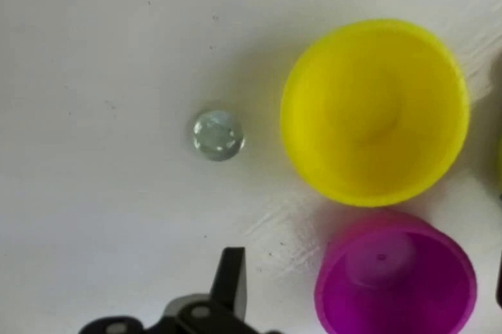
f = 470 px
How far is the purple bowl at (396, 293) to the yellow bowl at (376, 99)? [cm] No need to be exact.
9 cm
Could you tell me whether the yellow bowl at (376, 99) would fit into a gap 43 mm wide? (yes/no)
no
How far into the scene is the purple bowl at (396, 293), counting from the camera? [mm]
216 mm
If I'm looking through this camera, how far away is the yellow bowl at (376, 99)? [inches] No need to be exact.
7 in
